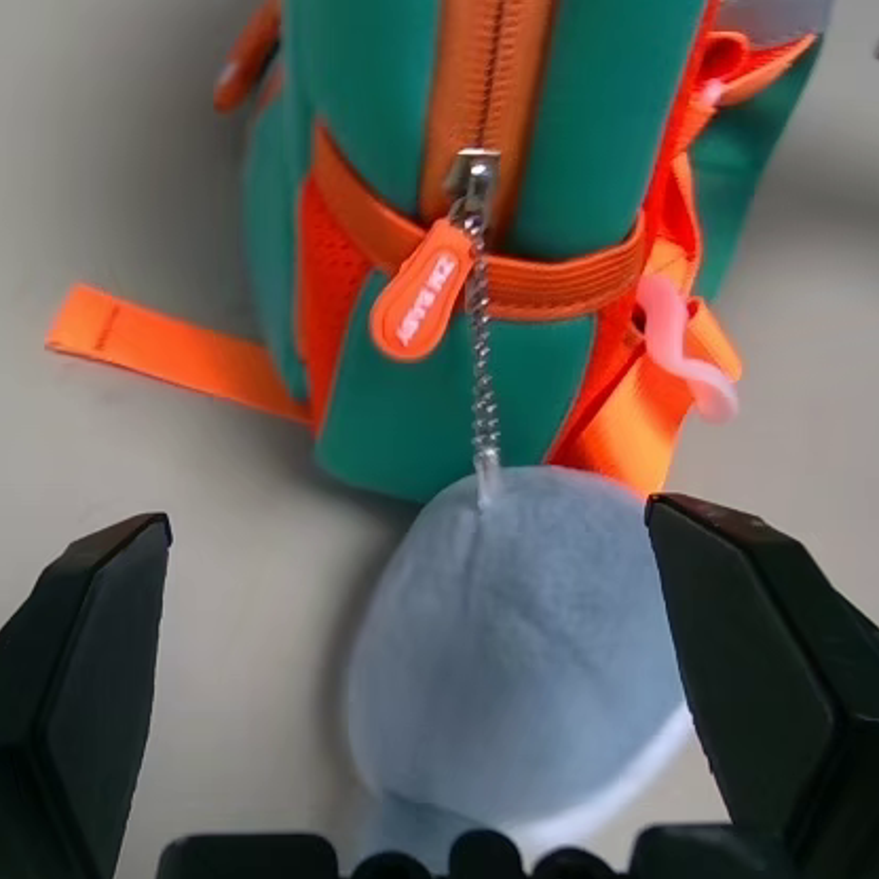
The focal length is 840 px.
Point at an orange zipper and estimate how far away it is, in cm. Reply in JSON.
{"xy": [491, 32], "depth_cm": 13.6}
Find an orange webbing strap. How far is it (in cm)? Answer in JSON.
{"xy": [628, 440], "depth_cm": 20.8}
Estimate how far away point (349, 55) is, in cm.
14.8
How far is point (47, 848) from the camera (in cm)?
8.4
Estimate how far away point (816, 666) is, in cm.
7.9
